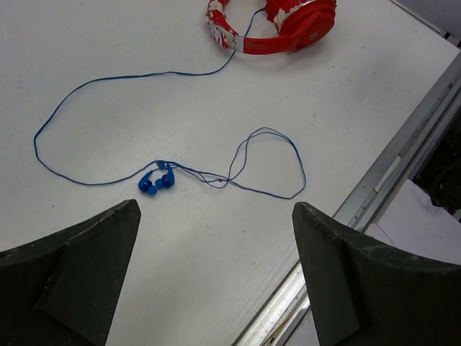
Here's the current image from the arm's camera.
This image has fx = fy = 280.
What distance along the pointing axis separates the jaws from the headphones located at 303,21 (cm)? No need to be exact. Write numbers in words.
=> thirty-four centimetres
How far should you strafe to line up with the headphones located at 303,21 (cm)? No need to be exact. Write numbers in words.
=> twelve centimetres to the right
